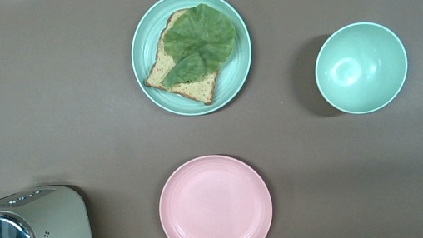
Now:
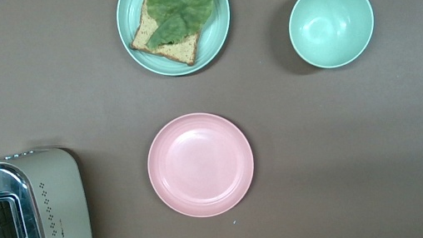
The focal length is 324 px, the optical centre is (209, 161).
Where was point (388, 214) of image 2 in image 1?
out of view
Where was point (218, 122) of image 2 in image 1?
[235, 165]
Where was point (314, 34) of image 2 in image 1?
[341, 76]
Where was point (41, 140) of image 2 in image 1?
[48, 176]
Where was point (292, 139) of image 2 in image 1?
[314, 184]
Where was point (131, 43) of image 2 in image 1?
[146, 80]
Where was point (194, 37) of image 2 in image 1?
[212, 75]
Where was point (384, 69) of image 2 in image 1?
[415, 114]
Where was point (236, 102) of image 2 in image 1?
[254, 144]
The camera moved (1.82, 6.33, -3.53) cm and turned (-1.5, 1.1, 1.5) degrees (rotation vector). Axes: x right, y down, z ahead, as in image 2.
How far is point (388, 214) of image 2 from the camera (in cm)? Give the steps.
Same point in image 1: out of view, so can't triangulate
Depth by eye: about 62.4 cm
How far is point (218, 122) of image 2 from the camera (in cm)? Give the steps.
Same point in image 1: (235, 165)
Lens distortion: small
With the camera's turn undone = (235, 165) rotated by (1.5, -1.1, -1.5) degrees = (229, 156)
Parallax in y = 156 - 122 = 34 px
Pixels from centre = 156 - 161 = -5 px
Depth = (focal length * move down - pixels from centre * move ahead) / parallax = (324 * 6.33 - (-5) * (-3.53)) / 34 = (2050.92 - 17.65) / 34 = 2033.27 / 34 = 59.8 cm
